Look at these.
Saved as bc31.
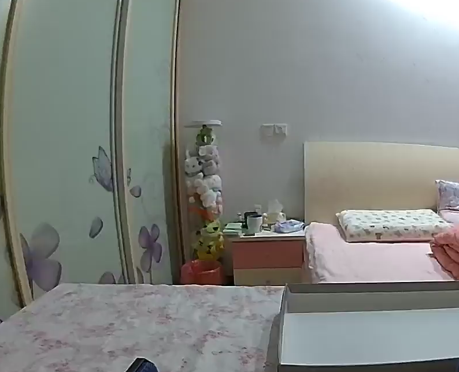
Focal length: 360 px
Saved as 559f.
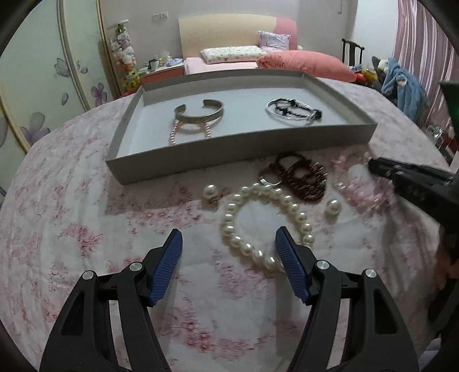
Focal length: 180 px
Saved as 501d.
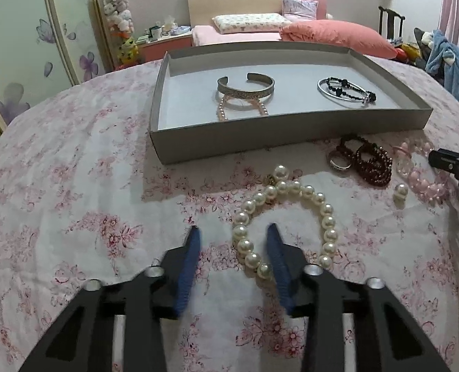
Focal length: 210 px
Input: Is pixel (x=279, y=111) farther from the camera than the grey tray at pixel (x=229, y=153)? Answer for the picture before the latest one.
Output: Yes.
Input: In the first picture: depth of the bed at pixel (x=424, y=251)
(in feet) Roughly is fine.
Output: 5 ft.
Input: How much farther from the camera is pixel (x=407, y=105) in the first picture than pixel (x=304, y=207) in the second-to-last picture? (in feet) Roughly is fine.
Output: 7 ft.
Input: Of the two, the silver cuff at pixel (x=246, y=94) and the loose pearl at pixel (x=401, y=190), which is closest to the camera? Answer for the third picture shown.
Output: The loose pearl.
